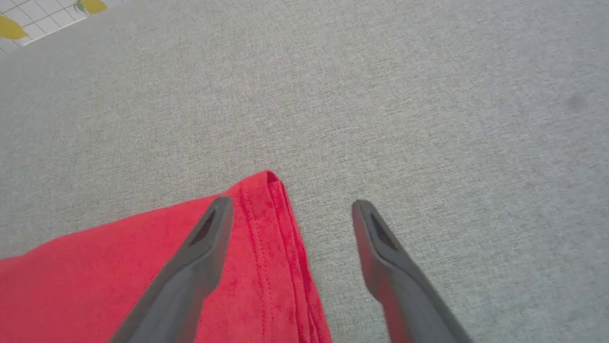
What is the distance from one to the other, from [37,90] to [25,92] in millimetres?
19

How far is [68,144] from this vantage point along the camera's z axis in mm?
231

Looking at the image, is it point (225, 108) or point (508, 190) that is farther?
point (225, 108)

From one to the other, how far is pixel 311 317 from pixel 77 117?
249mm

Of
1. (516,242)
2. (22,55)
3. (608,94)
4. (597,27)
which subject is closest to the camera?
(516,242)

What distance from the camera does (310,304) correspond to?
154 millimetres

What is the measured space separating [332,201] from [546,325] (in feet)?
0.388

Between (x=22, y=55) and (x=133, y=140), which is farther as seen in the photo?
(x=22, y=55)

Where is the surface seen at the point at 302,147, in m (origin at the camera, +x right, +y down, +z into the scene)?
(-0.001, -0.015, 0.196)

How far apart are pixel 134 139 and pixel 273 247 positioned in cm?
14.3

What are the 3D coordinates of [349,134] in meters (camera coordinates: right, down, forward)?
(0.028, -0.023, 0.196)

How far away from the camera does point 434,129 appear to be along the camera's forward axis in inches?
7.52

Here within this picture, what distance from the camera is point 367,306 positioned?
0.513 ft

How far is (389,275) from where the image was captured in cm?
8.1

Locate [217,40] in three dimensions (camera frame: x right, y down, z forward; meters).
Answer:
(-0.075, -0.113, 0.258)

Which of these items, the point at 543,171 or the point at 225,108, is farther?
the point at 225,108

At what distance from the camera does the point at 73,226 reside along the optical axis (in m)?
0.196

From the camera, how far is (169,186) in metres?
0.198

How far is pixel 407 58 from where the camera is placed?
21.8 cm

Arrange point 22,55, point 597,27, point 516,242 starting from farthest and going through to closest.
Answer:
point 22,55 > point 597,27 > point 516,242

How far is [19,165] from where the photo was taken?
0.230m

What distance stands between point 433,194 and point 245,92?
0.145 meters

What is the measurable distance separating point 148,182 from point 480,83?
230mm
